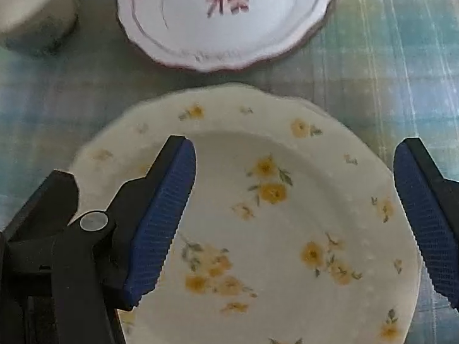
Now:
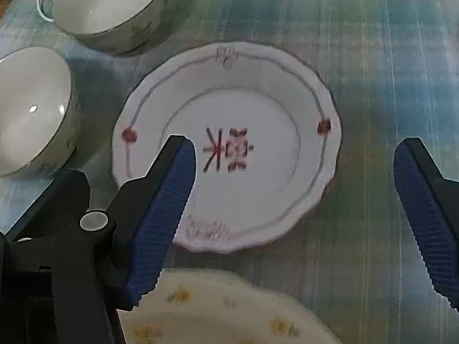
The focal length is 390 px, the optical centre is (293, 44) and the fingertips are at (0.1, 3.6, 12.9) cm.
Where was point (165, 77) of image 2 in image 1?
out of view
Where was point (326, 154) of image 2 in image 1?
out of view
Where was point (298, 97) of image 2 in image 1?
out of view
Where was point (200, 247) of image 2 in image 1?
[211, 68]
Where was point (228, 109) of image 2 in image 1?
out of view
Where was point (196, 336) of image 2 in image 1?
[212, 154]
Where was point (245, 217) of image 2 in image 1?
[253, 40]
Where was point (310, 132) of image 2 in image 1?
out of view
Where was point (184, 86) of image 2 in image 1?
out of view
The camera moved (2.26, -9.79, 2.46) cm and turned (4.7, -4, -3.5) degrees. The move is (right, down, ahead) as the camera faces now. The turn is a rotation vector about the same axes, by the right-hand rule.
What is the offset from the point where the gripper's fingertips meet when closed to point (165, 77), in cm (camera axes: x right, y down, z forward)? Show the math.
Match in image 1: out of view, so can't triangulate
Depth ≈ 31.4 cm
Right of the camera ≈ -10.8 cm
Down from the camera ≈ 2.7 cm
Offset = (right, down, depth) − fingertips = (-10.8, 2.7, 31.4) − (0.1, 3.6, 12.9) = (-10.9, -0.9, 18.5) cm
Would the fingertips close on that exact spot? no
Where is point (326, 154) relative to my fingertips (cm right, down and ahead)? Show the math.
Match in image 1: out of view, so can't triangulate
Depth ≈ 26.2 cm
Right of the camera ≈ 2.3 cm
Down from the camera ≈ 7.6 cm
Offset = (right, down, depth) − fingertips = (2.3, 7.6, 26.2) − (0.1, 3.6, 12.9) = (2.2, 4.0, 13.3) cm
Would the fingertips close on that exact spot? no
